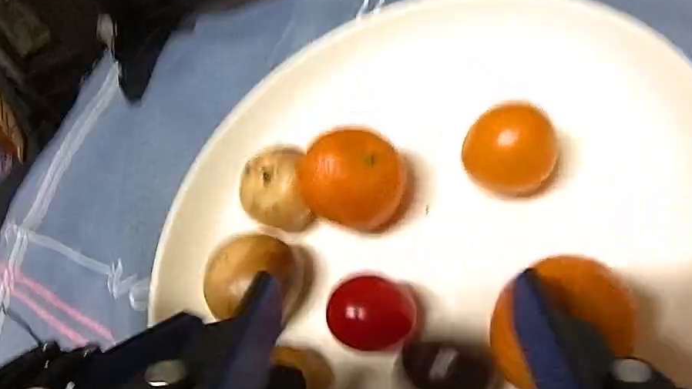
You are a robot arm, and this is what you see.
Operator: Could a parallel gripper set to 6 cm close around the red fruit at (x=373, y=311)?
Robot: yes
